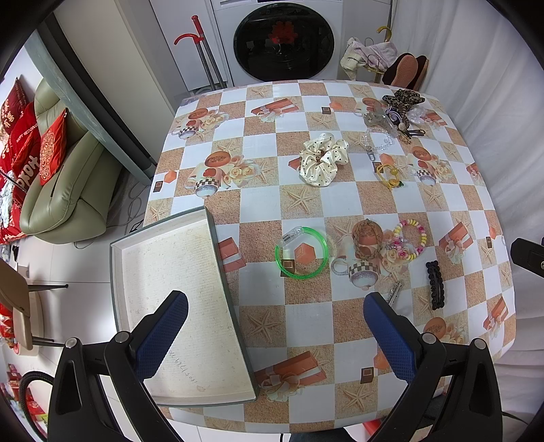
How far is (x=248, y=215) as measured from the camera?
0.33m

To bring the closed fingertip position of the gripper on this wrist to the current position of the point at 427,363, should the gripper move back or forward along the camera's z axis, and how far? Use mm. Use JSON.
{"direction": "back", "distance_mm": 82}

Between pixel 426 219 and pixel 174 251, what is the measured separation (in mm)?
437

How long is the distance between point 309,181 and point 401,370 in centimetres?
30.1

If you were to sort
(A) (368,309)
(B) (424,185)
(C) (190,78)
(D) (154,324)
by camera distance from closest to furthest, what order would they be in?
(D) (154,324) → (A) (368,309) → (B) (424,185) → (C) (190,78)

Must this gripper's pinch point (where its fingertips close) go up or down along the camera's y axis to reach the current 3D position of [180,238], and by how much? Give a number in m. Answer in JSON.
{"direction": "up", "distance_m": 0.025}

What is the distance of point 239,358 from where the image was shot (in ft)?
0.83

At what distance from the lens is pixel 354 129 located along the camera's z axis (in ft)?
1.23

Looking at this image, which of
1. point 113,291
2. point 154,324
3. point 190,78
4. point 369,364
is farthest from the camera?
point 190,78

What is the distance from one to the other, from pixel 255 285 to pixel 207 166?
0.784 ft

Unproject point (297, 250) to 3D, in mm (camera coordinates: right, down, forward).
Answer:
(33, 27, 304)

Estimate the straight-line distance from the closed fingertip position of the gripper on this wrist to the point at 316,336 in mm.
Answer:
178

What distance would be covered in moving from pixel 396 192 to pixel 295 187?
0.591ft

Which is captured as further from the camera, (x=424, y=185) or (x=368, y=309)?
(x=424, y=185)

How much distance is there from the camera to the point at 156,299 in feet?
0.95

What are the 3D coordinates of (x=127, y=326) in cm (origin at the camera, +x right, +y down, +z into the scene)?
(-24.9, 15.9, 26.5)

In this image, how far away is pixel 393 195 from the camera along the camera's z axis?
1.049 ft

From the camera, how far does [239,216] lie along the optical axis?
1.086 feet

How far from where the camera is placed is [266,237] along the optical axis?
315mm

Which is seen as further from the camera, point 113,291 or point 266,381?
point 113,291

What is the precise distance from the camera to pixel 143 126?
776 millimetres

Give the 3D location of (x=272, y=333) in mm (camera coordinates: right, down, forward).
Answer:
(-3, 139, 267)

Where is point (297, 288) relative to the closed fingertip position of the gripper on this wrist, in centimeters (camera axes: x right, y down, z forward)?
(3.2, 4.4, 15.5)

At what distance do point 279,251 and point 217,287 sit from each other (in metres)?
0.11

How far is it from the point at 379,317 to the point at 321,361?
0.697 ft

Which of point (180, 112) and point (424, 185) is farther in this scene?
point (180, 112)

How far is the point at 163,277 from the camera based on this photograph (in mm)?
301
